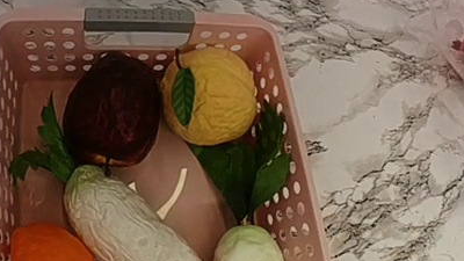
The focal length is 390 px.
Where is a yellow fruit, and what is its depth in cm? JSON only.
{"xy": [224, 110], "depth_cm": 27.1}
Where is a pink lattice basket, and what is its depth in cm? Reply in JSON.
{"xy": [41, 50], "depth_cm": 26.7}
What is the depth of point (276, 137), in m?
0.29
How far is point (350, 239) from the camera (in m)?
0.33
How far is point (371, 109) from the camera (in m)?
0.41
